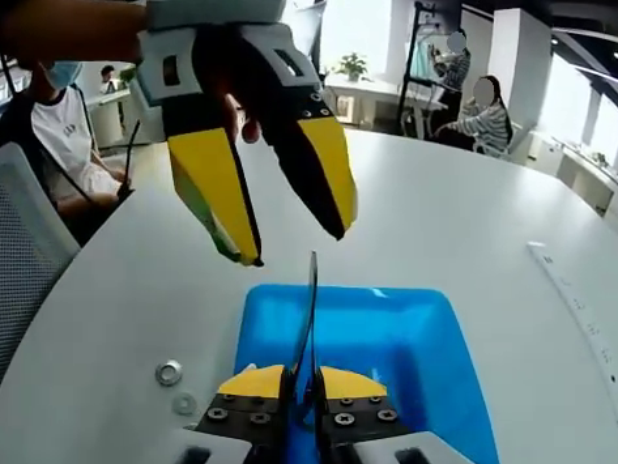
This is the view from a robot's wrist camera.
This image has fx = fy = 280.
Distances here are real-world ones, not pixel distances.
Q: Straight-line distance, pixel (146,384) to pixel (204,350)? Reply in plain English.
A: A straight line from pixel (146,384) to pixel (204,350) would be 4.9 cm long.
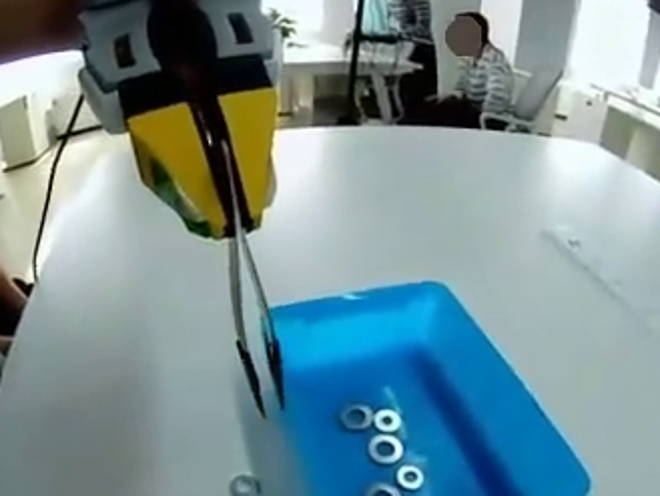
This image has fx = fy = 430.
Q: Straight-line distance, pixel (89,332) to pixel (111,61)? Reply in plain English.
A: A straight line from pixel (89,332) to pixel (111,61) would be 24.1 cm long.
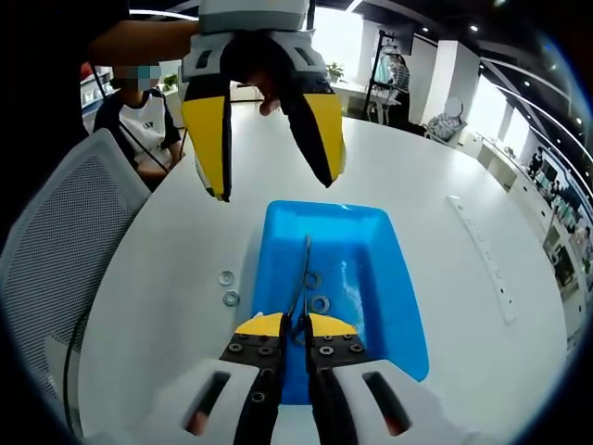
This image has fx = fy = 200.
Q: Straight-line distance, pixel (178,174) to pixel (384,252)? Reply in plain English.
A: A straight line from pixel (178,174) to pixel (384,252) would be 35.2 cm long.
